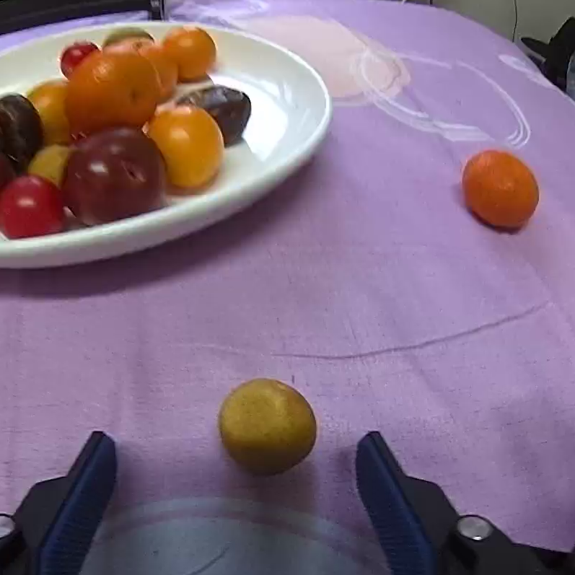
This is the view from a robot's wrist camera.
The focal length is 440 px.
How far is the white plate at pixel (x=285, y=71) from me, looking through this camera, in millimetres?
Roughly 238 mm.
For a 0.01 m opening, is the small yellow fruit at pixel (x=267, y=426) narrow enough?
no
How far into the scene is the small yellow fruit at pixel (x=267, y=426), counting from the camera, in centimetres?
I'd estimate 11.5 cm.
